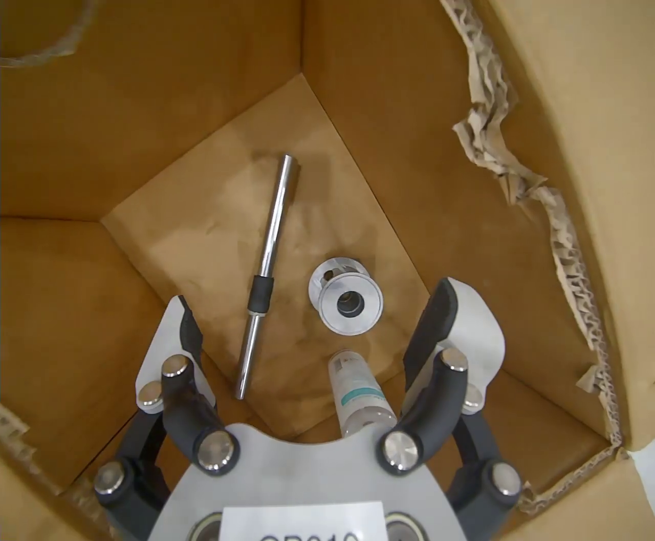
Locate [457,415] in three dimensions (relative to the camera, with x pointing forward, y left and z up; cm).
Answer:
(6.5, -3.7, -3.9)

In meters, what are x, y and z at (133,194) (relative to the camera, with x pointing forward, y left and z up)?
(0.210, 0.162, 0.067)

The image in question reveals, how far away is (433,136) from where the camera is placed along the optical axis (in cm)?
11.6

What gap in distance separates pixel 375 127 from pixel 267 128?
0.339 feet

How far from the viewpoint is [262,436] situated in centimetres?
6.2

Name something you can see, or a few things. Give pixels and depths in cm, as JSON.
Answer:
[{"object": "box", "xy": [409, 102], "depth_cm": 11.6}, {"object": "bottle", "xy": [355, 382], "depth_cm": 19.2}]

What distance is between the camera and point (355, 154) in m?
0.209

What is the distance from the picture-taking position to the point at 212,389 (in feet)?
0.738

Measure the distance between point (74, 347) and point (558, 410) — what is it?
0.947ft

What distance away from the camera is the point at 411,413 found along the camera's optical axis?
66 mm

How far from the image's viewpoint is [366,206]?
230 mm

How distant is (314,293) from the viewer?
8.40 inches

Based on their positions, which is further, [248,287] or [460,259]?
[248,287]

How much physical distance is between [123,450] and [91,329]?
0.117 m

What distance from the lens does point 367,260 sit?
0.784 ft

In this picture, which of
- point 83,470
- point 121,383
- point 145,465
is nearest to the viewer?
point 145,465

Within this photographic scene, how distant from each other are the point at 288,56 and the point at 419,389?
23.1 centimetres

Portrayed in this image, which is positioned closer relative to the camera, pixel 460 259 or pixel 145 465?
pixel 145 465
